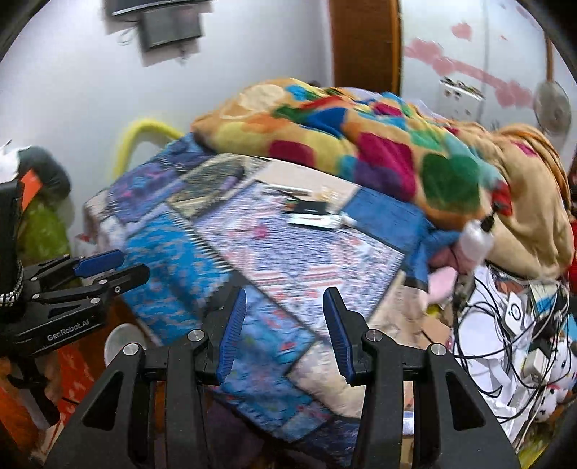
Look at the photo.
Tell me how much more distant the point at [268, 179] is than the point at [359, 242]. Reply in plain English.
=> 13.6 cm farther.
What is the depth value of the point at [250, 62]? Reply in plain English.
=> I'd estimate 137.8 cm.
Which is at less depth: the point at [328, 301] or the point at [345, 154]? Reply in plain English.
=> It's the point at [328, 301].
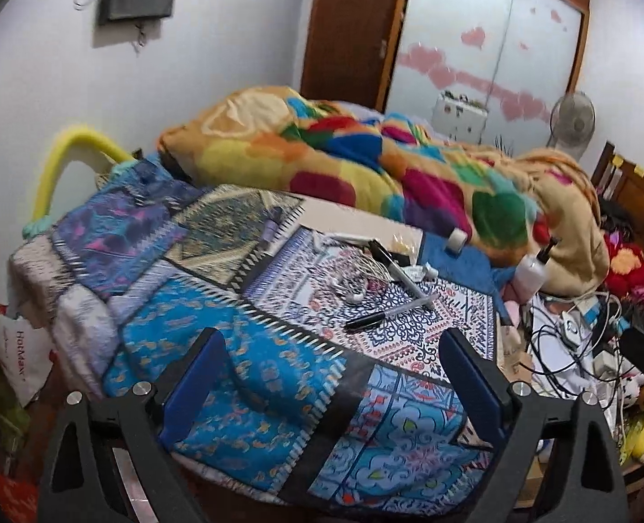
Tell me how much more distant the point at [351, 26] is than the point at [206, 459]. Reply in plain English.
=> 167.2 cm farther.
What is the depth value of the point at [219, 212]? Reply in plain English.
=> I'd estimate 45.2 cm.
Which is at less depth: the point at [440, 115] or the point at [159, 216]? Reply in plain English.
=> It's the point at [159, 216].
